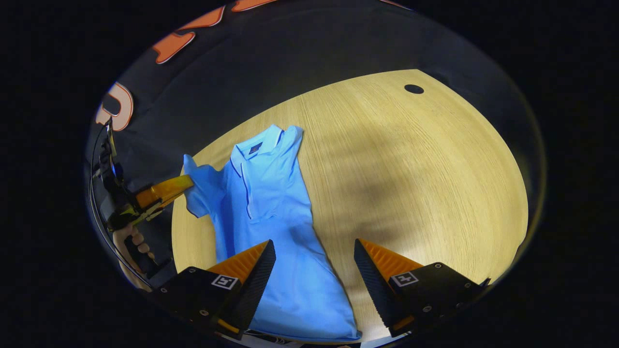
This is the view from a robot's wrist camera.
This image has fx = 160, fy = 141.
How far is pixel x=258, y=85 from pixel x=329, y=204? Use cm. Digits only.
40.6

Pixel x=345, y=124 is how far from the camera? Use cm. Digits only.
30.3

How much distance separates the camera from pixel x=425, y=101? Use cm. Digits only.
24.8

